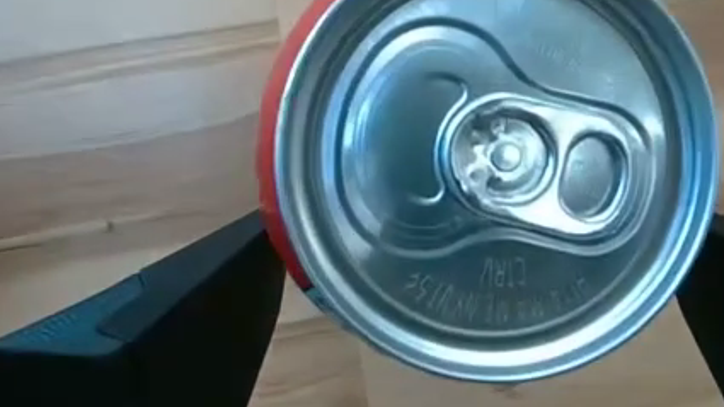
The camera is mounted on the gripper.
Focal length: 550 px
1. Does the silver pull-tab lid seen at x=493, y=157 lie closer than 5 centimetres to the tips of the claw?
yes
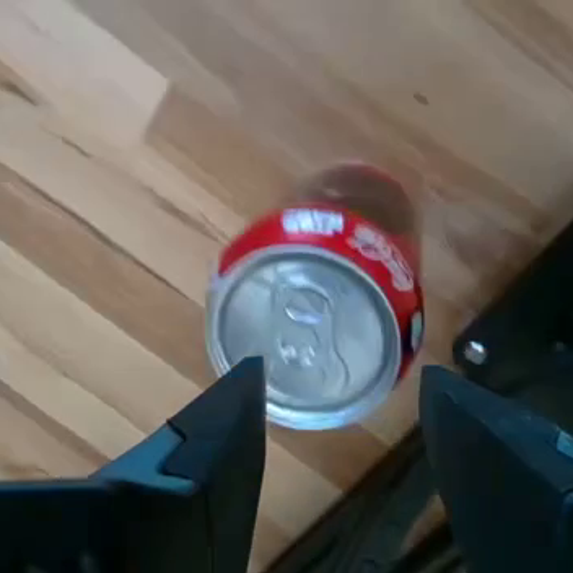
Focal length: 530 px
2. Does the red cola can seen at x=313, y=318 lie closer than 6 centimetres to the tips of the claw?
yes
